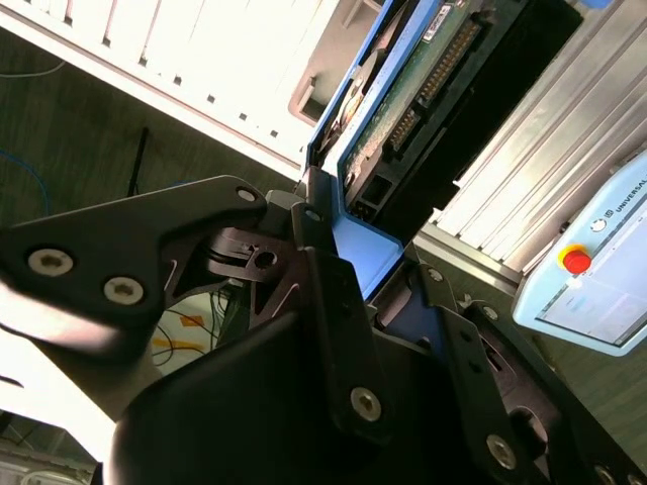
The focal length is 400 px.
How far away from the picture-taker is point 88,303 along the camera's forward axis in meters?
0.063

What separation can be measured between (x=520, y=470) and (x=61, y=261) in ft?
0.287

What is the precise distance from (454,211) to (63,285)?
19.91 inches

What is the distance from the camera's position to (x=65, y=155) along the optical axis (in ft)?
4.407

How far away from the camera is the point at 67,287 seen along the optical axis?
6.4 cm

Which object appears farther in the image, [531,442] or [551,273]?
[551,273]

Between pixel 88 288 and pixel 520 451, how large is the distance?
82 mm

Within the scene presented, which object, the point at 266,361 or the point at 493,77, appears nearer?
the point at 266,361

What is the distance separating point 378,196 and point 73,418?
0.097m

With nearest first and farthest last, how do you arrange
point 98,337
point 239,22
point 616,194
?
point 98,337
point 239,22
point 616,194

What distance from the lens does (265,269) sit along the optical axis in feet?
0.364

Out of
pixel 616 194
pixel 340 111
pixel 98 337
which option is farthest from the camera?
pixel 616 194

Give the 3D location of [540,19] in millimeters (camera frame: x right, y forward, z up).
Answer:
(55, 100, 56)

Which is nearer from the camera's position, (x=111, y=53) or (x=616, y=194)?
(x=111, y=53)

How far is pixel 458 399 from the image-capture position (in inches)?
3.09

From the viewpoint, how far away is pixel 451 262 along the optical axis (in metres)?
0.560

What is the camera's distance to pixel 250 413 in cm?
6.2

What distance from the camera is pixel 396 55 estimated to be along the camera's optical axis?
0.149 meters

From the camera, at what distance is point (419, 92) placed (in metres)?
0.116

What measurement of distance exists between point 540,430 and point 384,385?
0.054 meters

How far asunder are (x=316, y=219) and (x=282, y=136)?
1.233ft

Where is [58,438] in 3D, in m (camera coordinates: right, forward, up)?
(-1.327, 1.987, -0.994)

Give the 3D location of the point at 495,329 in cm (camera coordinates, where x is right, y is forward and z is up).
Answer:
(5.0, 11.5, -2.6)
